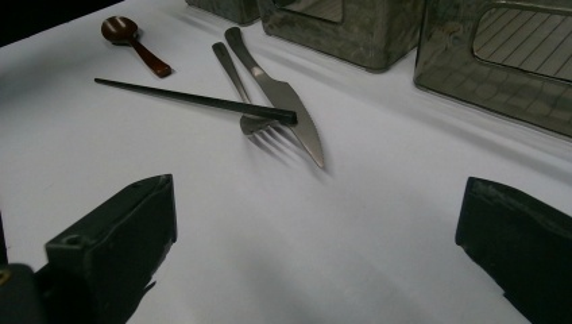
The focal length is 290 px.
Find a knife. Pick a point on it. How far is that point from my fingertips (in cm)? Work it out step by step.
Where the fingertips would meet: at (308, 179), depth: about 11.2 cm
Knife: at (282, 97), depth: about 21.8 cm
Forward = object depth - fingertip depth = 21.8 - 11.2 = 10.6 cm
Right of the fingertips: about -1.1 cm
Down from the fingertips: about -5.4 cm
Straight-line distance = sqrt(forward^2 + right^2 + down^2) = sqrt(10.6^2 + (-1.1)^2 + (-5.4)^2) = 11.9 cm
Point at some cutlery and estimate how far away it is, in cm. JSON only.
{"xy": [285, 116], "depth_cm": 19.5}
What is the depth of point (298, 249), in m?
0.141
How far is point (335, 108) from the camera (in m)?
0.204
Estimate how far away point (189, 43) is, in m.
0.326
